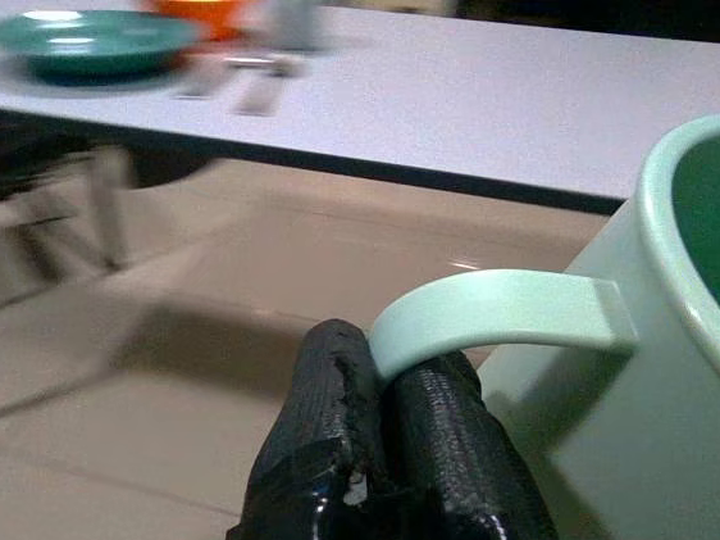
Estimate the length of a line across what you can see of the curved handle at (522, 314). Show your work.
Physical span ≈ 3.6 cm
Endpoints: (369, 334), (623, 301)
Span in pixels = √((623 - 369)² + (334 - 301)²) = 256 px
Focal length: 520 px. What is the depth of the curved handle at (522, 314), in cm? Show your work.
Depth = focal length · physical span / span in pixels = 520 · 3.6 / 256 = 7.3 cm
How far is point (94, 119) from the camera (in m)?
0.414
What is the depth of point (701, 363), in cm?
6.4
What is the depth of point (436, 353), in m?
0.071
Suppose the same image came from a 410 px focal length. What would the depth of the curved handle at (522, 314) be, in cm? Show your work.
Depth = focal length · physical span / span in pixels = 410 · 3.6 / 256 = 5.8 cm
